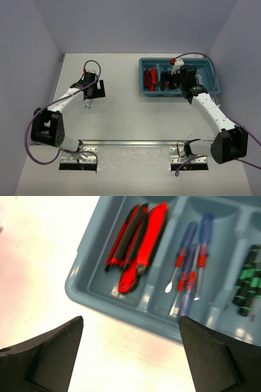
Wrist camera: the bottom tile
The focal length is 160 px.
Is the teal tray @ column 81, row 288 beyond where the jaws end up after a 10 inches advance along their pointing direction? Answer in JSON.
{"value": false}

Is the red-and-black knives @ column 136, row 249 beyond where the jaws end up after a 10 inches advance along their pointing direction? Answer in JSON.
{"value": false}

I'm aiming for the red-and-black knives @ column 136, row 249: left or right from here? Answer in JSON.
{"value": "right"}

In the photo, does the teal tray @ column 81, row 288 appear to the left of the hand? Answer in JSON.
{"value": true}

